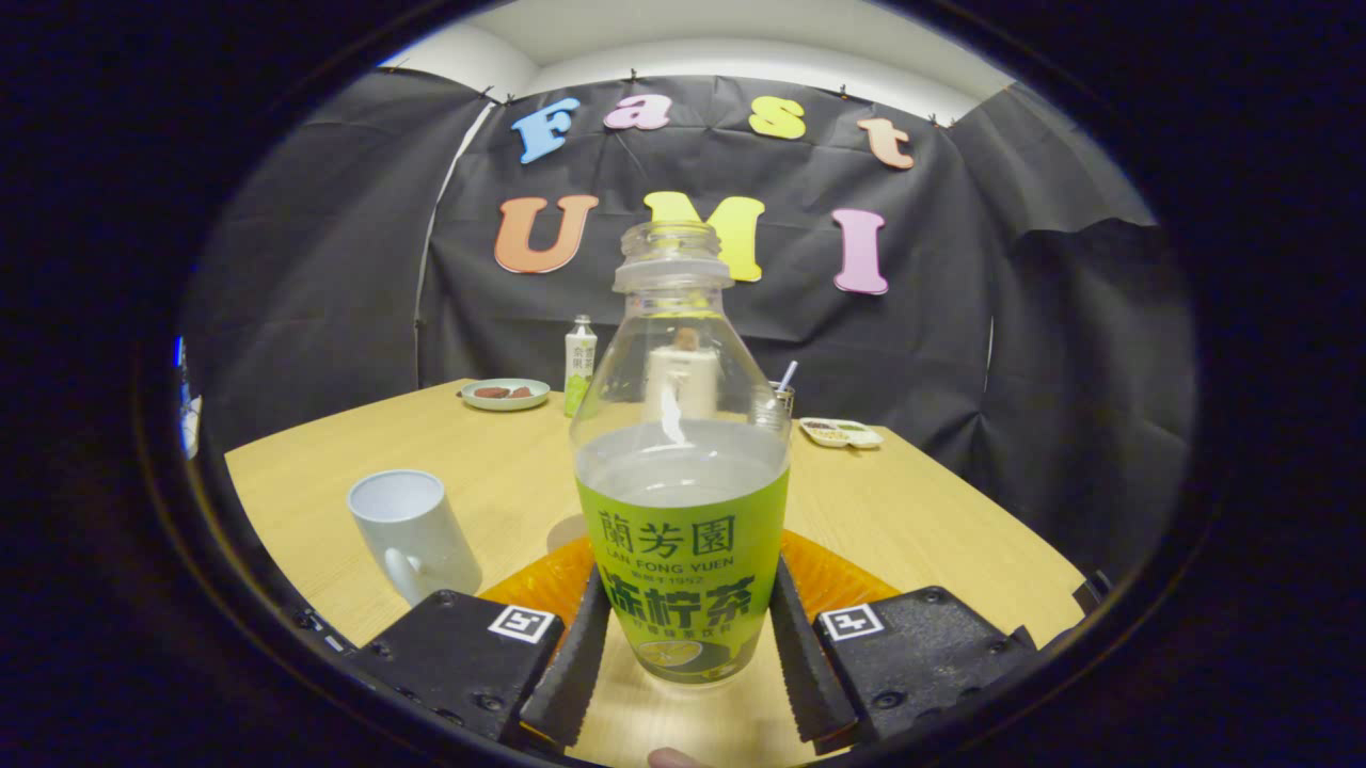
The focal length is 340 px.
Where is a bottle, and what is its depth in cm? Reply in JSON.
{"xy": [680, 467], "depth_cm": 7.9}
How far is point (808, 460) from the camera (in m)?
0.516
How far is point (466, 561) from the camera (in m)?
0.161
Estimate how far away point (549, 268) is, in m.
0.842
